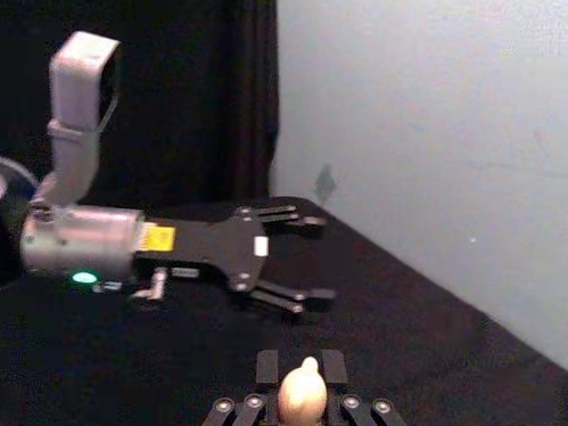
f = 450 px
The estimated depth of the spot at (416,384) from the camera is 15.5 inches.
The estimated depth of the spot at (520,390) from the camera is 15.4 inches.
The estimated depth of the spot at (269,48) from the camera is 35.7 inches.
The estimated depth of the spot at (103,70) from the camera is 9.1 inches.
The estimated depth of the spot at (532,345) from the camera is 18.3 inches.
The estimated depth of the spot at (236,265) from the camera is 12.8 inches.
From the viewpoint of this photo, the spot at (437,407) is 14.5 inches away.
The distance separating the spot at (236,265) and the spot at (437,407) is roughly 8.2 inches.
